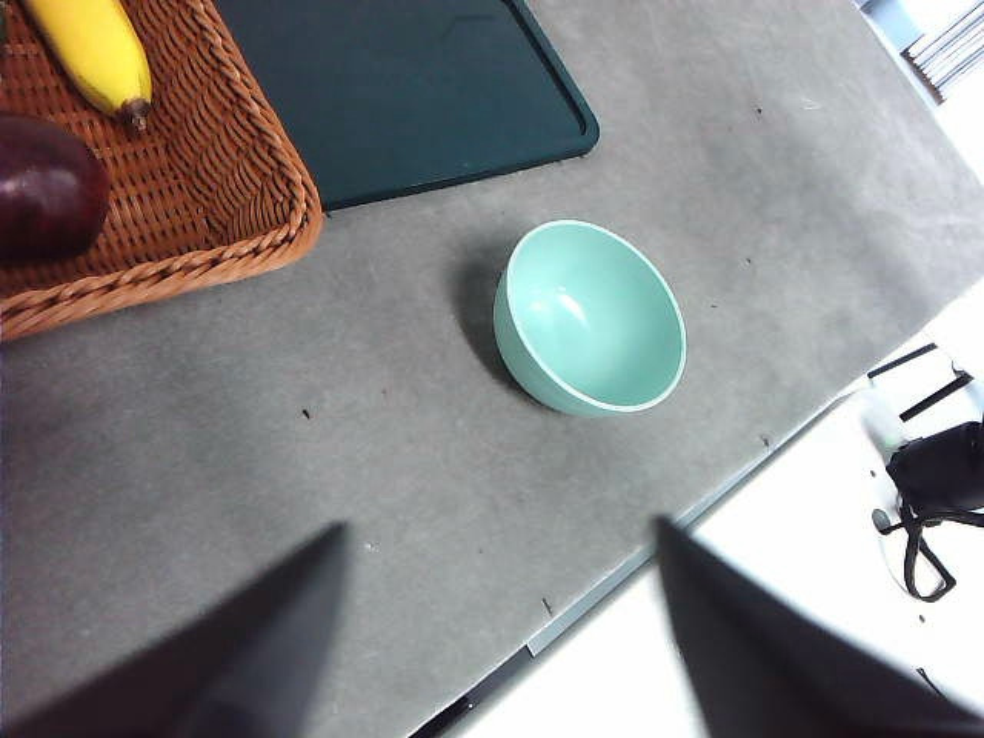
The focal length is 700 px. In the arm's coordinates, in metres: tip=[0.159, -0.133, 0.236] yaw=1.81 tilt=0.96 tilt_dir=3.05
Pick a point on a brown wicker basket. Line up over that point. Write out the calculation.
Brown wicker basket: pixel (212, 199)
Going straight down, the gripper lands at: (291, 681)
Error right in the image ≈ -0.076 m
Error up in the image ≈ 0.212 m
Image right, in the arm's axes = (cos(yaw), sin(yaw)) = (cos(1.81), sin(1.81)) = (-0.237, 0.972)
Image up, in the arm's axes = (-sin(yaw), cos(yaw)) = (-0.972, -0.237)
Move = error right * image right + error up * image up = -0.076 * (-0.237, 0.972) + 0.212 * (-0.972, -0.237) = (-0.188, -0.124) m
New position = tip + move = (0.159, -0.133) + (-0.188, -0.124) = (-0.029, -0.257) m
Length of the move = sqrt((-0.188)^2 + (-0.124)^2) = 0.225 m
Lined up already (within 0.02 m)? 0.225 >= 0.02, so no
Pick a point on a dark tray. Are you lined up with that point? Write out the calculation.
Dark tray: pixel (397, 96)
Going straight down, the gripper lands at: (291, 681)
Error right in the image ≈ 0.012 m
Error up in the image ≈ 0.349 m
Image right, in the arm's axes = (cos(yaw), sin(yaw)) = (cos(1.81), sin(1.81)) = (-0.237, 0.972)
Image up, in the arm's axes = (-sin(yaw), cos(yaw)) = (-0.972, -0.237)
Move = error right * image right + error up * image up = 0.012 * (-0.237, 0.972) + 0.349 * (-0.972, -0.237) = (-0.342, -0.071) m
New position = tip + move = (0.159, -0.133) + (-0.342, -0.071) = (-0.183, -0.204) m
Length of the move = sqrt((-0.342)^2 + (-0.071)^2) = 0.349 m
Lined up (within 0.02 m)? 0.349 >= 0.02, so no
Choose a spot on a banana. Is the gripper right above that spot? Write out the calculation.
Banana: pixel (89, 34)
Going straight down, the gripper lands at: (291, 681)
Error right in the image ≈ -0.139 m
Error up in the image ≈ 0.255 m
Image right, in the arm's axes = (cos(yaw), sin(yaw)) = (cos(1.81), sin(1.81)) = (-0.237, 0.972)
Image up, in the arm's axes = (-sin(yaw), cos(yaw)) = (-0.972, -0.237)
Move = error right * image right + error up * image up = -0.139 * (-0.237, 0.972) + 0.255 * (-0.972, -0.237) = (-0.215, -0.196) m
New position = tip + move = (0.159, -0.133) + (-0.215, -0.196) = (-0.056, -0.329) m
Length of the move = sqrt((-0.215)^2 + (-0.196)^2) = 0.291 m
Lined up (within 0.02 m)? 0.291 >= 0.02, so no
